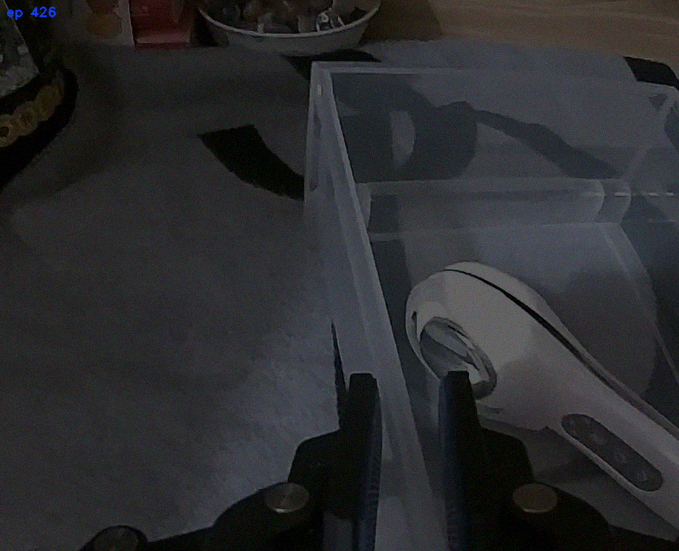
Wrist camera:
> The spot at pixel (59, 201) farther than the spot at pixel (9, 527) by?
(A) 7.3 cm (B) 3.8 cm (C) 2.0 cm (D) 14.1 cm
A
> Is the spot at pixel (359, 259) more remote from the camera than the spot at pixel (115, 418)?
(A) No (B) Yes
A
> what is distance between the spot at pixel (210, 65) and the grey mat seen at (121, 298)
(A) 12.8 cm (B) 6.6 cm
A
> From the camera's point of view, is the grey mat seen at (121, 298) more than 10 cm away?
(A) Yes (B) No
A
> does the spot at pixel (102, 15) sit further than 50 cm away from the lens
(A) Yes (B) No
B
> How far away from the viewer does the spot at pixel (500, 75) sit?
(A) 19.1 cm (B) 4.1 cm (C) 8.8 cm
A
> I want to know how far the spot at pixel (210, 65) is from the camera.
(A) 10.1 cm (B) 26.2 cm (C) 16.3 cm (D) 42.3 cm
B
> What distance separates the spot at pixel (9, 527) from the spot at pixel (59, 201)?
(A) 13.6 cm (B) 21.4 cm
A
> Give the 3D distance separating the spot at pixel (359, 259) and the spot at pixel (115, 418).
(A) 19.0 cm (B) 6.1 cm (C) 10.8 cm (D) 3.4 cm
C
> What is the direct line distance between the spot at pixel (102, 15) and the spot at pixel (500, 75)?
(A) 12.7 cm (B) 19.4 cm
B
